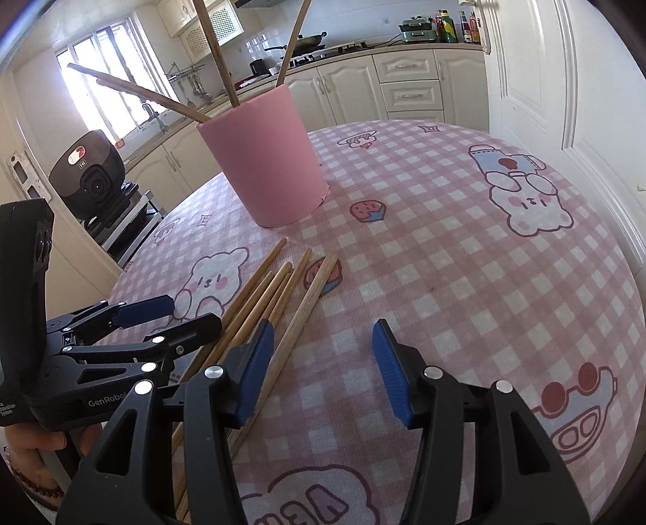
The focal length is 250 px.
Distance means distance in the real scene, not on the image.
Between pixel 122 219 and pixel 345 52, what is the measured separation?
1.706 metres

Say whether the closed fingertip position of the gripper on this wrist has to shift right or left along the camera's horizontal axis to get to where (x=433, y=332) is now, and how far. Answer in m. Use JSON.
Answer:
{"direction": "right", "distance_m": 0.055}

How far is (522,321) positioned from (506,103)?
2.094 ft

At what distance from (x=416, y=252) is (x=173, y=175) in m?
1.715

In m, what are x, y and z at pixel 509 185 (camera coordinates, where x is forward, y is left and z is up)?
(0.158, -0.157, 0.064)

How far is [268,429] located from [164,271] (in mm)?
210

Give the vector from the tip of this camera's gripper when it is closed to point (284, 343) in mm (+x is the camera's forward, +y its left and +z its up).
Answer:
(7, 23, -9)

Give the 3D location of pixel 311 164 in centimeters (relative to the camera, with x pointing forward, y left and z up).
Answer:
(19.7, 0.9, 8.2)

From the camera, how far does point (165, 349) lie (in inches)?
4.07

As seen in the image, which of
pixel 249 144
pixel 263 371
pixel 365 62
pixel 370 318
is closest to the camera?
pixel 263 371

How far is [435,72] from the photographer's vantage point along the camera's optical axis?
3.578 ft

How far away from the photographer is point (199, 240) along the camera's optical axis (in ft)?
0.818

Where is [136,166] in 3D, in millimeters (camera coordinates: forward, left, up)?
(1117, 1124, 581)

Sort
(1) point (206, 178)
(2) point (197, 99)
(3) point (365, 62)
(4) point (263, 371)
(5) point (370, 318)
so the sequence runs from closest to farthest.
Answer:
(4) point (263, 371) < (5) point (370, 318) < (3) point (365, 62) < (1) point (206, 178) < (2) point (197, 99)

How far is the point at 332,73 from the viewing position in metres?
1.355

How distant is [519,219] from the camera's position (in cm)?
13.5

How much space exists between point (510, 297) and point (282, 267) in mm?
146

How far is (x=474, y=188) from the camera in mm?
169

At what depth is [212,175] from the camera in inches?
66.12

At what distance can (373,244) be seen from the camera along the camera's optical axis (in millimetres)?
166

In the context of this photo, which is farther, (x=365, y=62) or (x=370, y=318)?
(x=365, y=62)

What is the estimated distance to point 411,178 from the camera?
0.201 m

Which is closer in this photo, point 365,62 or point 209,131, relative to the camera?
point 209,131

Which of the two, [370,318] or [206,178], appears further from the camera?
[206,178]

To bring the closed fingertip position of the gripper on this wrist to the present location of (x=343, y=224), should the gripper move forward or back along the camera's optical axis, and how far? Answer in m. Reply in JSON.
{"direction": "forward", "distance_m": 0.059}

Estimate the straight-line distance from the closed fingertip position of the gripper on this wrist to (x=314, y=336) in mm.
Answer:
9

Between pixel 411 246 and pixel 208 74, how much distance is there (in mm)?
2921
